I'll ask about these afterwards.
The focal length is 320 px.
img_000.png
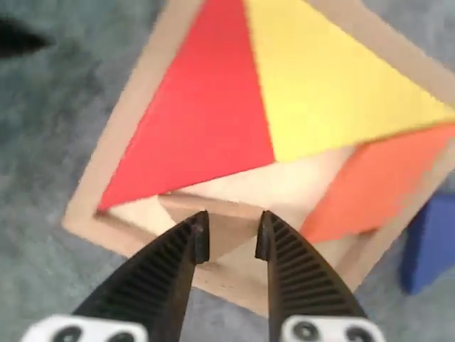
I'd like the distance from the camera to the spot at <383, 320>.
That's 15.5 cm.

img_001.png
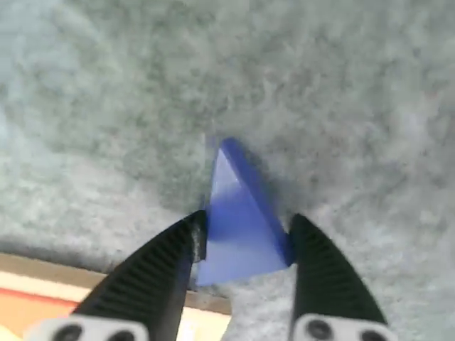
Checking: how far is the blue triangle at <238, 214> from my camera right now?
10.9 cm from the camera.

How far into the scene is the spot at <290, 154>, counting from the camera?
Estimated at 10.9 cm.

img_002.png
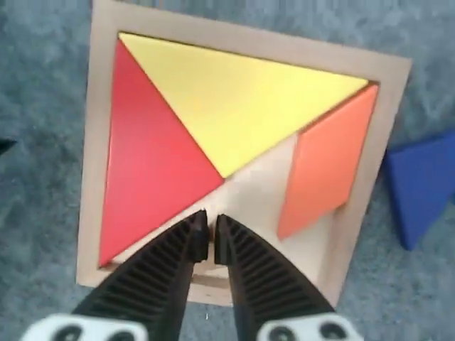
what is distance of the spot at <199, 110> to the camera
Depth: 12.7 cm.

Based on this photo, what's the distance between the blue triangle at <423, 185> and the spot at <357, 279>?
5.5 cm or so.

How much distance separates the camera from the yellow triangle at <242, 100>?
12.6 cm.

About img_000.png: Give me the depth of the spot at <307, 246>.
The camera is 10.4 cm from the spot at <307, 246>.

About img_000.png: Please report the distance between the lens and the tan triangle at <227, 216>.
The camera is 12.4 cm from the tan triangle at <227, 216>.

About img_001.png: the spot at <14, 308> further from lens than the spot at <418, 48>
Yes

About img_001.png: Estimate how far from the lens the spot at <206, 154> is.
The camera is 11.1 cm from the spot at <206, 154>.

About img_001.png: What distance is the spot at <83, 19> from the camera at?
Roughly 9.0 cm from the viewpoint.

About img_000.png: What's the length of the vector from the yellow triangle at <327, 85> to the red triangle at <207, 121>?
They're about 4.3 cm apart.

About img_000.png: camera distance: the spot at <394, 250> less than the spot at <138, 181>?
No

